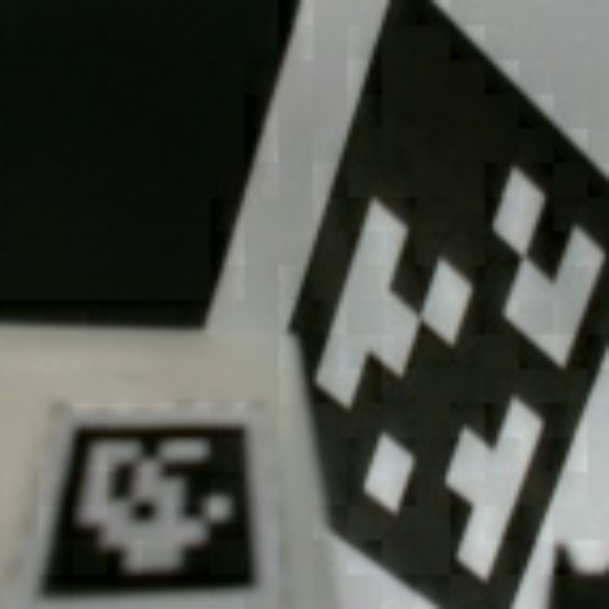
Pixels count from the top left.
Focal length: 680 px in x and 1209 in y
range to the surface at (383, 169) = 9.8 centimeters
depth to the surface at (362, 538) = 10.9 centimeters
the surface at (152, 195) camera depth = 9.5 centimeters
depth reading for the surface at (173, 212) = 9.6 centimeters
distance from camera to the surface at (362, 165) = 9.7 centimeters
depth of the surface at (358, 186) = 9.8 centimeters
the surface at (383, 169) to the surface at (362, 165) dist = 0.3 centimeters
